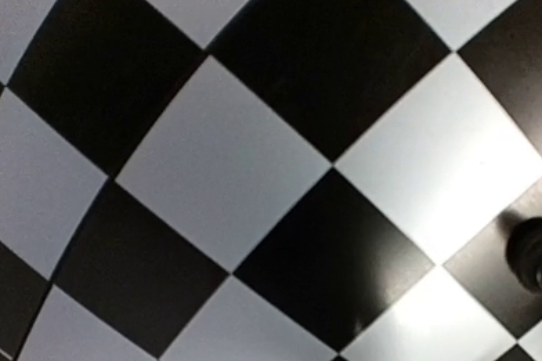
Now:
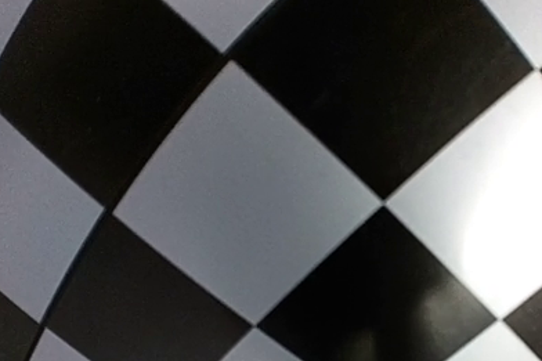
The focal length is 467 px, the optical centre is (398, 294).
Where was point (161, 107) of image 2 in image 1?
[155, 93]
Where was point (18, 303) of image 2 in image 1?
[30, 263]
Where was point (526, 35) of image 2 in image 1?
[442, 24]
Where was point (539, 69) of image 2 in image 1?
[456, 51]
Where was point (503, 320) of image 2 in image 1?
[442, 265]
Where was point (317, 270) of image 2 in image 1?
[281, 223]
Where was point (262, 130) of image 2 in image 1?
[235, 109]
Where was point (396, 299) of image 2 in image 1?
[347, 247]
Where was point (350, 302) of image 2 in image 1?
[309, 250]
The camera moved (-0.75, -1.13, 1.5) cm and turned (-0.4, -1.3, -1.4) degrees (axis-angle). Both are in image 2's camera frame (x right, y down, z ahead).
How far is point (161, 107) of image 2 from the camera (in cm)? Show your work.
Same point in image 1: (155, 93)
Lens distortion: too large to triangulate
Depth by eye ≈ 5.9 cm
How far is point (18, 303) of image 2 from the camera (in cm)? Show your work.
Same point in image 1: (30, 263)
Lens distortion: too large to triangulate
Depth by eye ≈ 7.1 cm
